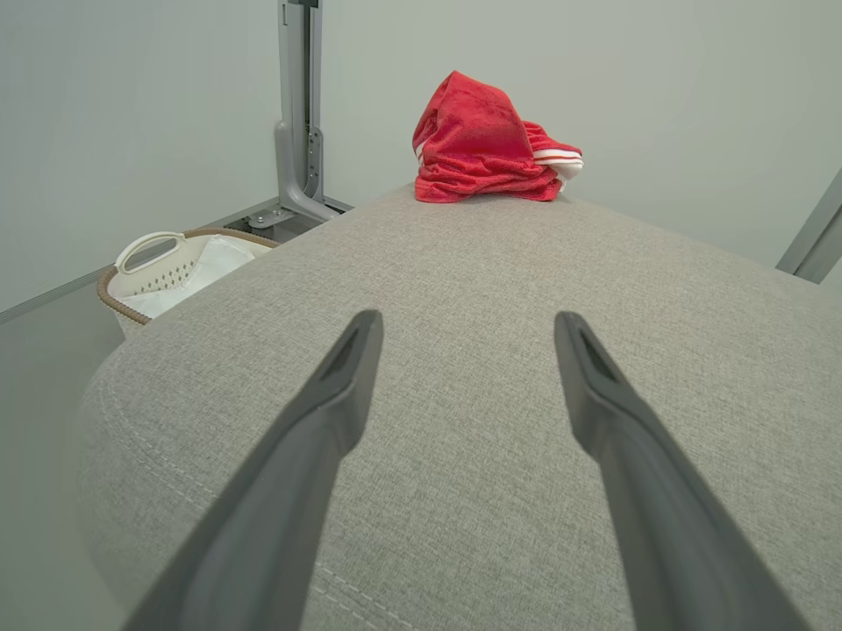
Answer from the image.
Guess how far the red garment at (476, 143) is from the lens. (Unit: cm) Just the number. 43.4
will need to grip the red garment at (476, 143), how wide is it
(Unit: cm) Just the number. 10.2
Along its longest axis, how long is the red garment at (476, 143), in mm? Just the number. 150
